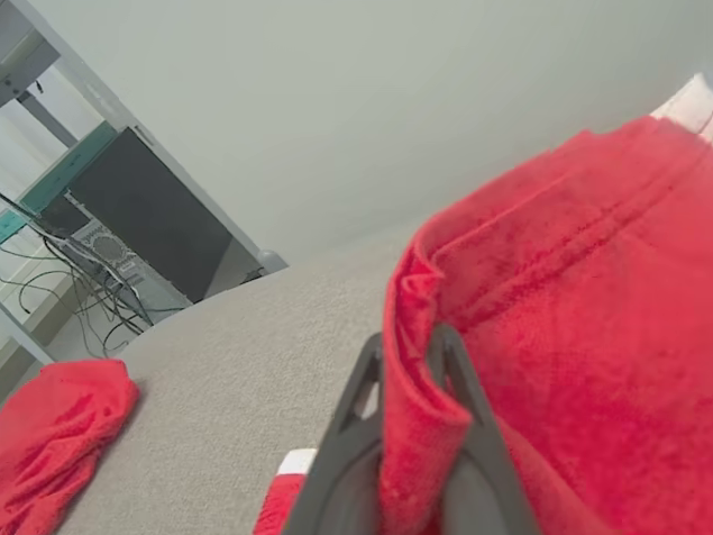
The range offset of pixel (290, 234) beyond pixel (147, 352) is 323 mm.
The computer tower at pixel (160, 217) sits 1638 mm from the camera.
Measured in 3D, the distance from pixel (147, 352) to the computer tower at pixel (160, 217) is 1152 mm.
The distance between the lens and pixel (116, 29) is 722 mm.
